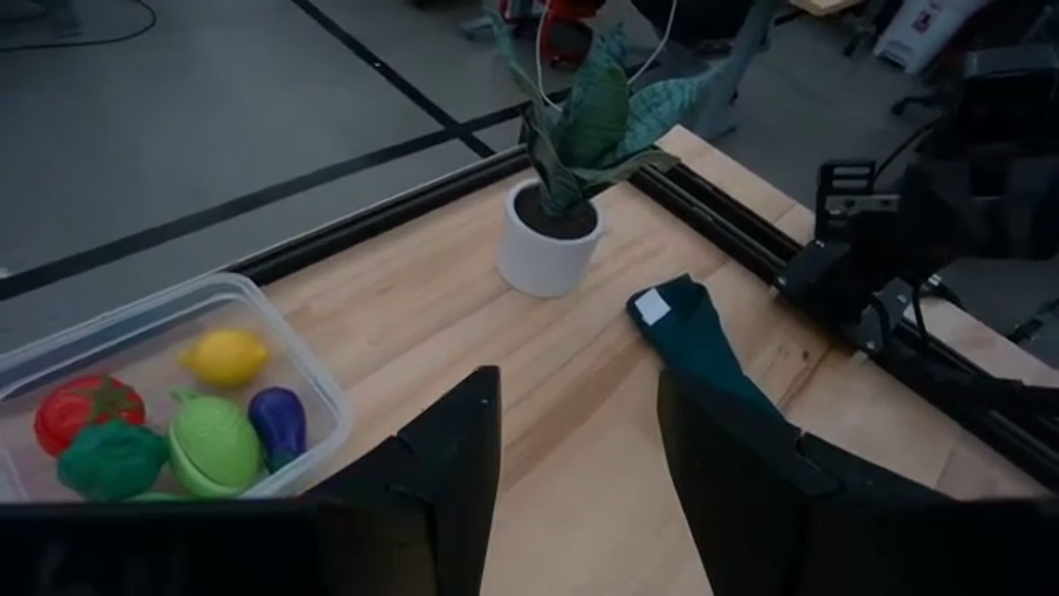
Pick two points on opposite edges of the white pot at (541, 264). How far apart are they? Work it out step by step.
True size ≈ 8.6 cm
Opposite edges: (505, 225), (589, 260)
Size in the image = √((589 − 505)² + (260 − 225)²) = 91 px
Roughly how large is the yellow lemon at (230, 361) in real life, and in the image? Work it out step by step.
True size ≈ 4.7 cm
Opposite edges: (203, 334), (249, 380)
Size in the image = √((249 − 203)² + (380 − 334)²) = 65 px
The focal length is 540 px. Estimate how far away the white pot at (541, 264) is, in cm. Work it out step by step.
Depth = focal length × true size / size in the image = 540 × 8.6 / 91 = 51.0 cm
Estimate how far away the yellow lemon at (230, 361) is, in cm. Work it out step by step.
Depth = focal length × true size / size in the image = 540 × 4.7 / 65 = 39.0 cm
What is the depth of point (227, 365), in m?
0.385
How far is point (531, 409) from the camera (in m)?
0.451
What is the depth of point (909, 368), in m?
0.555
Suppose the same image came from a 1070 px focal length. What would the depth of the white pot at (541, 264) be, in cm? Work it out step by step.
Depth = focal length × true size / size in the image = 1070 × 8.6 / 91 = 101.1 cm
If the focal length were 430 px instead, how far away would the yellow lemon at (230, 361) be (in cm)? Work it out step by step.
Depth = focal length × true size / size in the image = 430 × 4.7 / 65 = 31.1 cm
